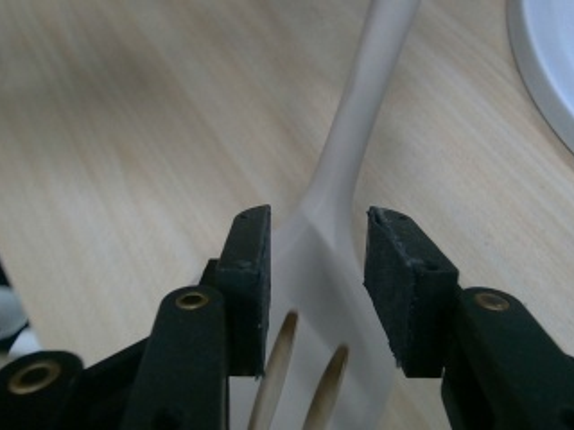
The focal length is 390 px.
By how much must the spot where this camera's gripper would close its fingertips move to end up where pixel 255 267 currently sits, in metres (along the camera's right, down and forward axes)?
(-0.015, 0.003, -0.040)

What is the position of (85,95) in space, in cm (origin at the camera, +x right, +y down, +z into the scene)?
(-9.4, -5.6, 18.1)

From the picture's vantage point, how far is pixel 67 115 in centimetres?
17.9

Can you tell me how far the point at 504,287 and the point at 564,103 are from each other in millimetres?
75

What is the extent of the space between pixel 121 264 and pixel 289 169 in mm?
80

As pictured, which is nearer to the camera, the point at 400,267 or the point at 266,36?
the point at 400,267

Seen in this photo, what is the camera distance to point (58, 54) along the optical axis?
188 millimetres

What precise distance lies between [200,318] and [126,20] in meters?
0.181

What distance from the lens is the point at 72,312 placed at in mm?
156

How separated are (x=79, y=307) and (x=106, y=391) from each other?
11.0cm

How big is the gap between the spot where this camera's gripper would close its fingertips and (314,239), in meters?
0.041

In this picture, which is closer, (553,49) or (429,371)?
(429,371)

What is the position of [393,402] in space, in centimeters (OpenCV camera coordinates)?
(3.8, 6.6, 13.8)

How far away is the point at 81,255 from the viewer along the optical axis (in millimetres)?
162

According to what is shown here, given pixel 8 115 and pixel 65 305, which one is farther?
pixel 8 115

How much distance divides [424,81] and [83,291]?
0.550ft

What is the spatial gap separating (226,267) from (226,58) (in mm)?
136

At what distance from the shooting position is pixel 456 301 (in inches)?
2.79

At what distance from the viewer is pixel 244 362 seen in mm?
76

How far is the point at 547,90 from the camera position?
15.3 cm

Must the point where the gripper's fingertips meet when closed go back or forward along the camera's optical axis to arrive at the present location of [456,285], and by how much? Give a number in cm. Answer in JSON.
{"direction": "back", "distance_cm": 4.1}

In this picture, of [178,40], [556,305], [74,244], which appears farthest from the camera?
[178,40]

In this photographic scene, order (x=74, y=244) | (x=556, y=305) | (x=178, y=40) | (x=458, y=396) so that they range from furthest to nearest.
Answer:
(x=178, y=40) > (x=74, y=244) > (x=556, y=305) > (x=458, y=396)

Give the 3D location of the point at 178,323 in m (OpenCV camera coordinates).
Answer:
(-0.018, 0.018, 0.063)

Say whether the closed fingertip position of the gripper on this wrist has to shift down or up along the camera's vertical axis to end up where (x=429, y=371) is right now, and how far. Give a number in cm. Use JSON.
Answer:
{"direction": "down", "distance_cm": 2.4}

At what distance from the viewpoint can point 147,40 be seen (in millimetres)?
186

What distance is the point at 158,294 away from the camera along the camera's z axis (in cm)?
15.5
